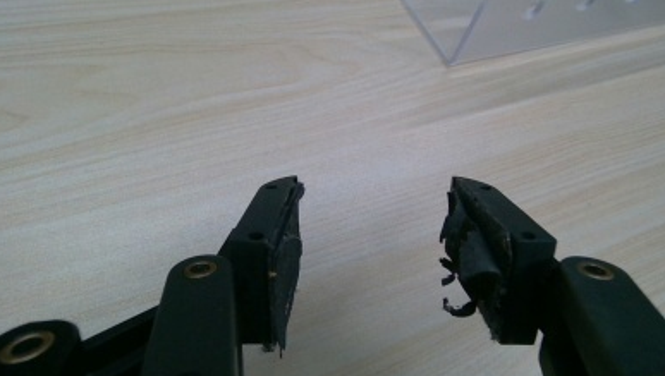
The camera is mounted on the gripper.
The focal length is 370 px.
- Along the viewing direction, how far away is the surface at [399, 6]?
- Its depth is about 0.228 metres.
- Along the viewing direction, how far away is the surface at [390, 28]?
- Its depth is about 0.219 metres.
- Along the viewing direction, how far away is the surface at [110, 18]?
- Its depth is about 0.195 metres.
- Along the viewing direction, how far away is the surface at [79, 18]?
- Its depth is about 0.192 metres.
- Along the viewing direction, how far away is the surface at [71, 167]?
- Its depth is about 0.154 metres.
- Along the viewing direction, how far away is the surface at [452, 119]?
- Its depth is about 0.194 metres.
